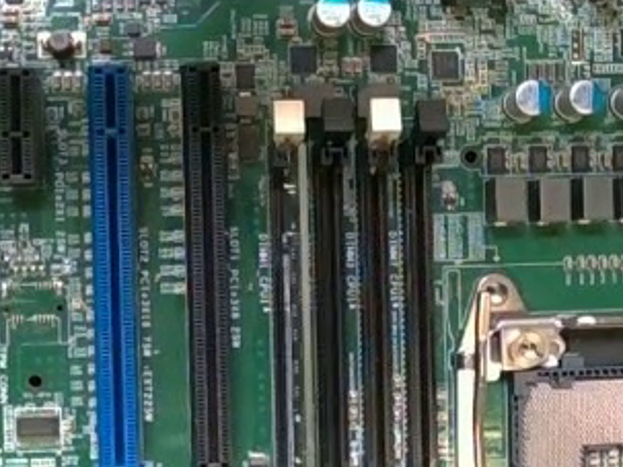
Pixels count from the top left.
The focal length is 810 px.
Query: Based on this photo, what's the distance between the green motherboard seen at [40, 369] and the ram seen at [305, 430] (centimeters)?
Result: Approx. 6.3 cm.
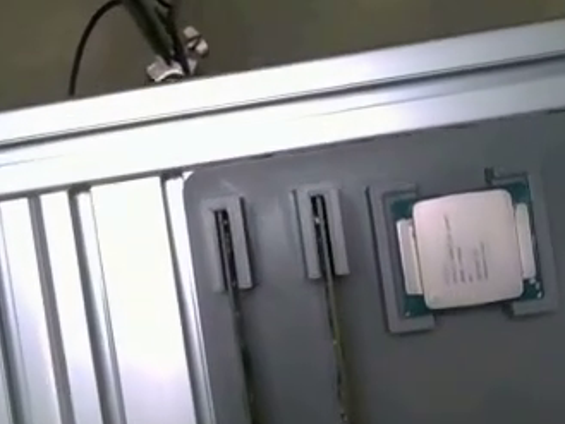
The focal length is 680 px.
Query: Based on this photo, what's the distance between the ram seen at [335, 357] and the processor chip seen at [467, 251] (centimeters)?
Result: Approx. 6.5 cm.
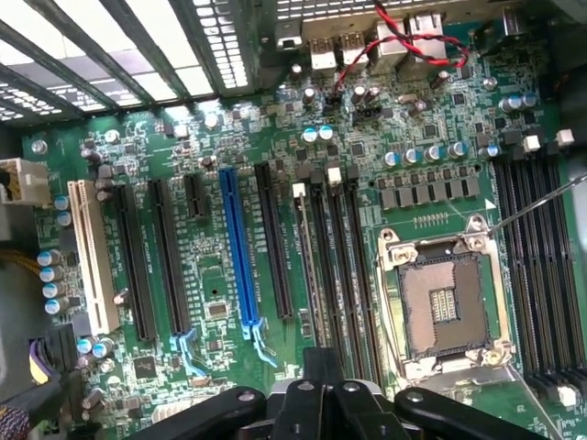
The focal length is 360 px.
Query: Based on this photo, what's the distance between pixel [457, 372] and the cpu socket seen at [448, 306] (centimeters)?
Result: Approx. 3.9 cm.
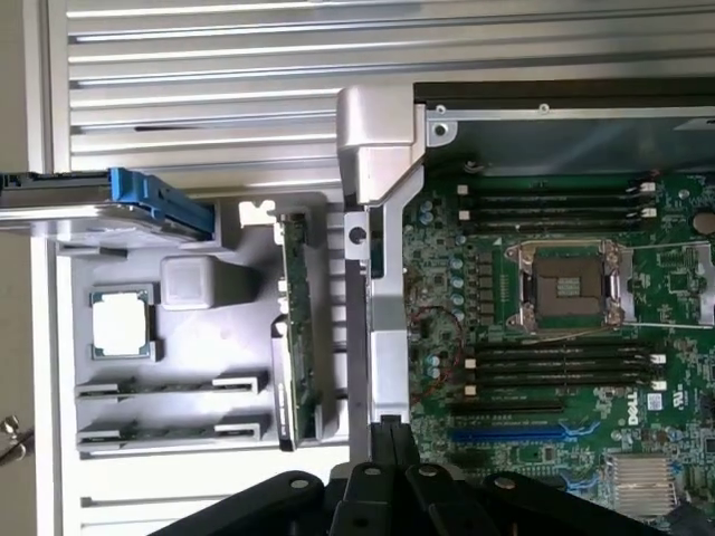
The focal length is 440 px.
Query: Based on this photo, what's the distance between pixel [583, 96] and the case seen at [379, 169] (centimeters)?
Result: Approx. 10.6 cm.
